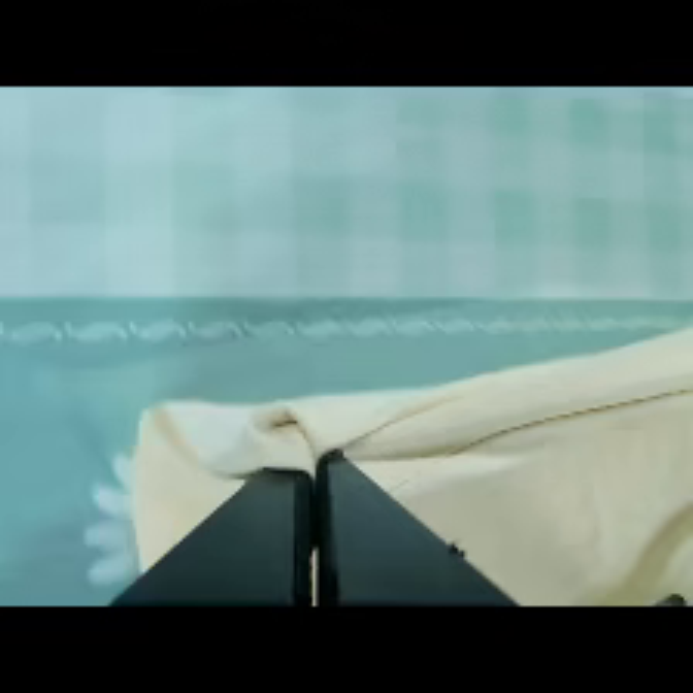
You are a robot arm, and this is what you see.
Question: How far from the camera would you say the surface at (310, 134) is?
A) 272 millimetres
B) 477 millimetres
Answer: B

Question: Who is nearer to the camera, the surface at (669, 242) or the surface at (54, 276)?
A) the surface at (669, 242)
B) the surface at (54, 276)
Answer: B

Question: Depth comparison between the surface at (335, 109) and the surface at (580, 230): which is farther?
A) the surface at (580, 230)
B) the surface at (335, 109)
Answer: A

Question: For this image, determine the depth of the surface at (81, 366).
A) 626 millimetres
B) 407 millimetres
C) 962 millimetres
D) 265 millimetres
Answer: B

Question: what depth is the surface at (174, 180) at
A) 210 millimetres
B) 913 millimetres
C) 438 millimetres
D) 1906 millimetres
Answer: C

